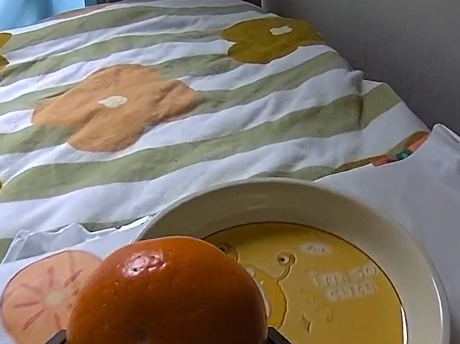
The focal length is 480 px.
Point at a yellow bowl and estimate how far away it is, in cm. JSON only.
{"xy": [368, 300], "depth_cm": 28.5}
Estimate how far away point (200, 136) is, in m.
0.749
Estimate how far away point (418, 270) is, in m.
0.270
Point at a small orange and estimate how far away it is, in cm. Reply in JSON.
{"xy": [166, 334], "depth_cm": 11.5}
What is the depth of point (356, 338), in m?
0.267
